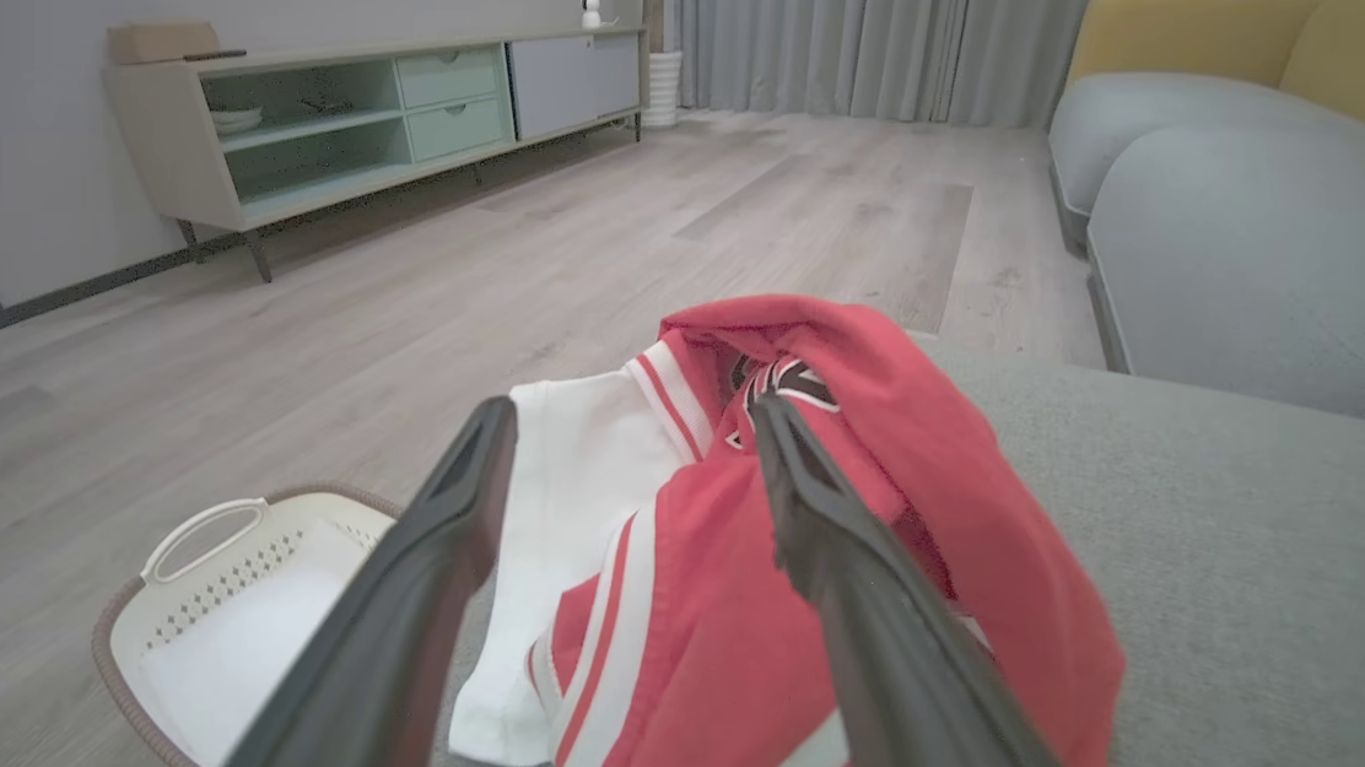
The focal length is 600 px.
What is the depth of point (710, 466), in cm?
17.2
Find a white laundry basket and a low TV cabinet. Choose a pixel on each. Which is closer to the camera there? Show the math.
White laundry basket: at (215, 611), depth: about 55.3 cm
Low TV cabinet: at (372, 119), depth: about 166.0 cm
Compare the depths: 55.3 < 166.0
Closer: white laundry basket
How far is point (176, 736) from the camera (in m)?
0.438
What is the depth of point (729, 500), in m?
0.159
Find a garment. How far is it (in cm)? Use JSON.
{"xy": [730, 587], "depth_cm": 14.2}
